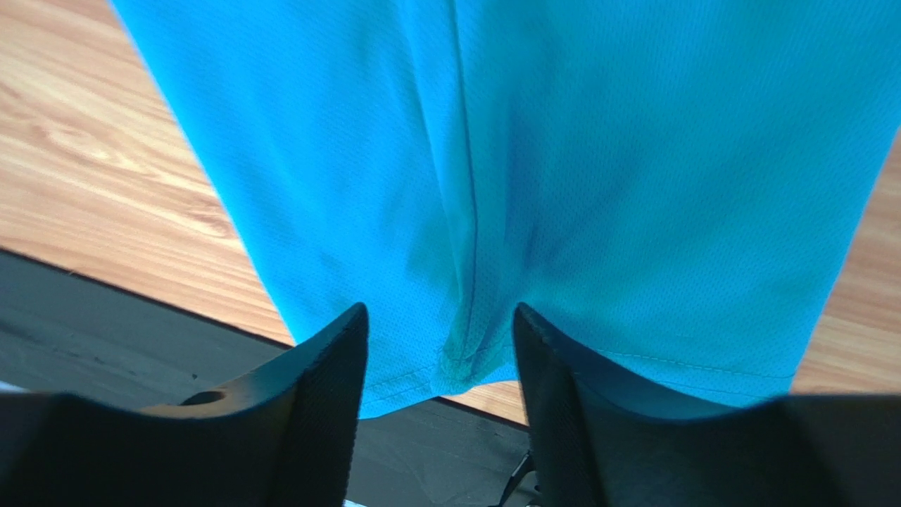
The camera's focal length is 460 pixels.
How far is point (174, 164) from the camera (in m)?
0.168
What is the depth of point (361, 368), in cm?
12.7
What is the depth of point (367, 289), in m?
0.171
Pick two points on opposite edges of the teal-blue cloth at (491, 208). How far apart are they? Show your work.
Physical size ≈ 20.0 cm
Edge pixels: (227, 208), (863, 208)
Apparent size = 863 − 227 = 636 px
